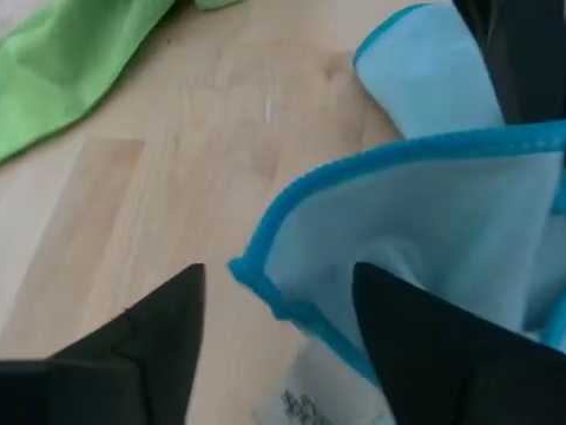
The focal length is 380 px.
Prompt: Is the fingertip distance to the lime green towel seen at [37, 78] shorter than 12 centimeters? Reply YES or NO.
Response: NO

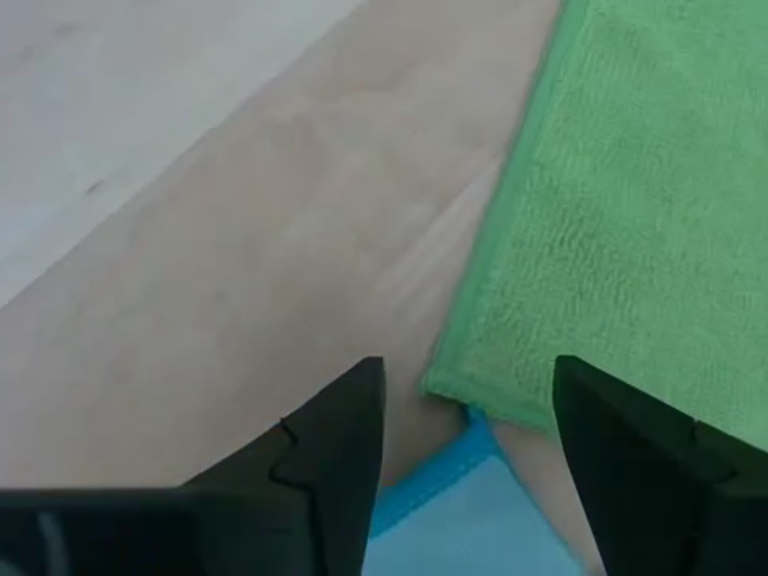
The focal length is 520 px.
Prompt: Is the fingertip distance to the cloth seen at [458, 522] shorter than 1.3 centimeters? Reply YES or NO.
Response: NO

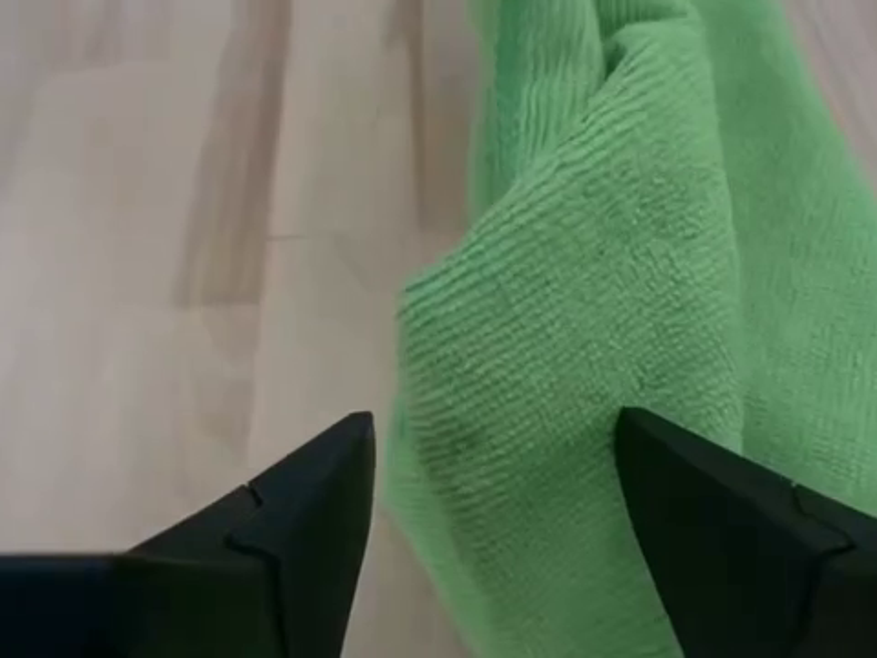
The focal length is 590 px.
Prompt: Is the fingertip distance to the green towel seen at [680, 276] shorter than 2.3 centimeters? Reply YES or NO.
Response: NO

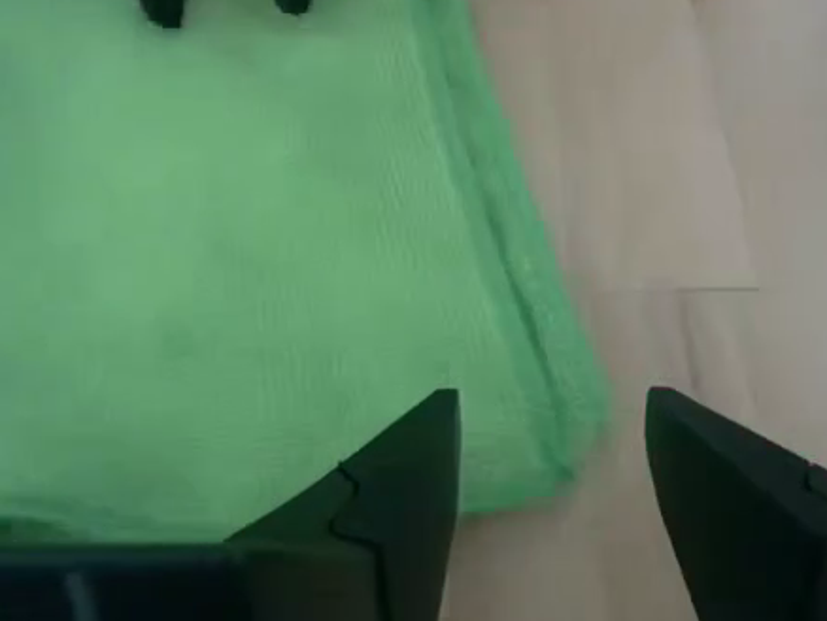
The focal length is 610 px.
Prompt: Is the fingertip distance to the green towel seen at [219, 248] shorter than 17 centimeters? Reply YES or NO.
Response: YES

